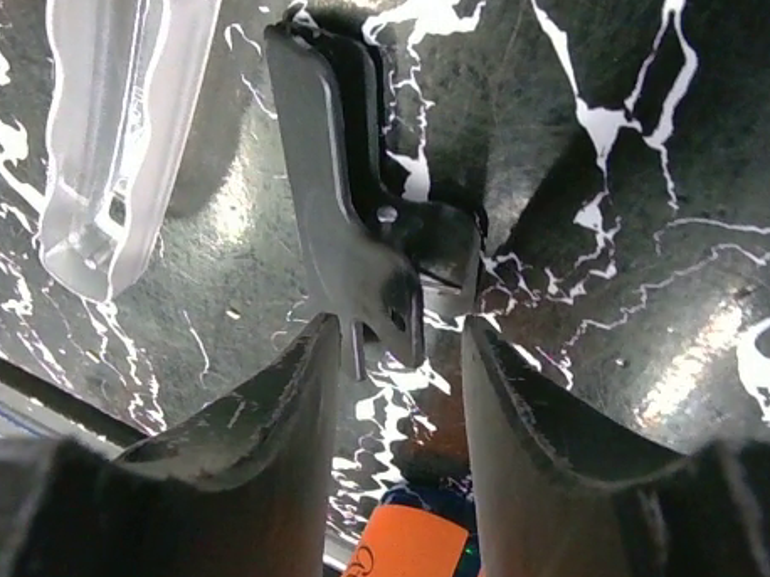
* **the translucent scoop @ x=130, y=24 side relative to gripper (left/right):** left
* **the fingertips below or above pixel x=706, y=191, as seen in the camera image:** below
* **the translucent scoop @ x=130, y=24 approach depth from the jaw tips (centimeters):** 5
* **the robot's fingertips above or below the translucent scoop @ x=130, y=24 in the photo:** below
